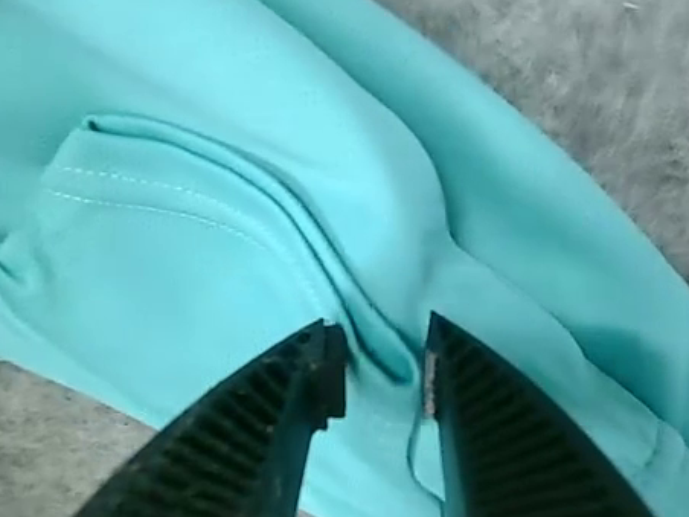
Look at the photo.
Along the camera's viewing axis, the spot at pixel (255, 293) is 16 cm out.
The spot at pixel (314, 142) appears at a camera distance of 14 cm.
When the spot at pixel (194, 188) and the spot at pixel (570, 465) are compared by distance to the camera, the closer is the spot at pixel (570, 465).
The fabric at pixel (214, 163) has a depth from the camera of 15 cm.
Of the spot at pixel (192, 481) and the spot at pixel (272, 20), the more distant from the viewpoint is the spot at pixel (272, 20).
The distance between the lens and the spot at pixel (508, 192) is 15 cm.
